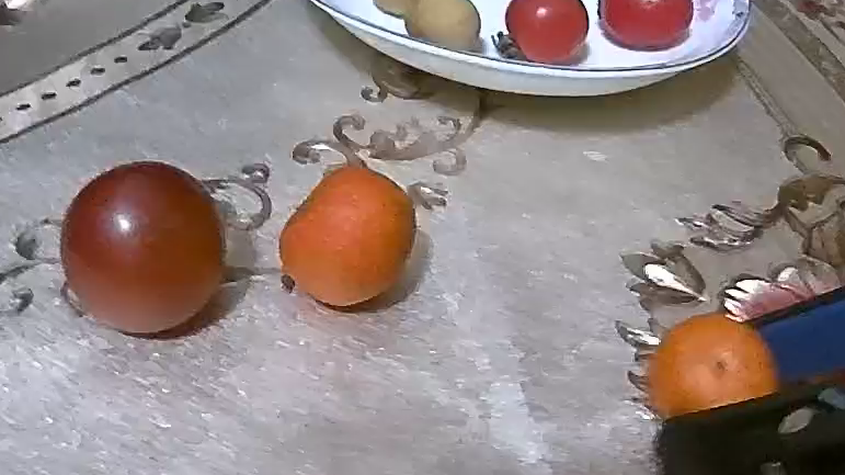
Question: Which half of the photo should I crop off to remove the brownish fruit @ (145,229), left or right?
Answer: left

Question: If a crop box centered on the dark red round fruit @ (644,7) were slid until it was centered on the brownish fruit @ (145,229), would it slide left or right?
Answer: left

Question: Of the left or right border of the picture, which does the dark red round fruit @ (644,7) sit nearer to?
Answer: right

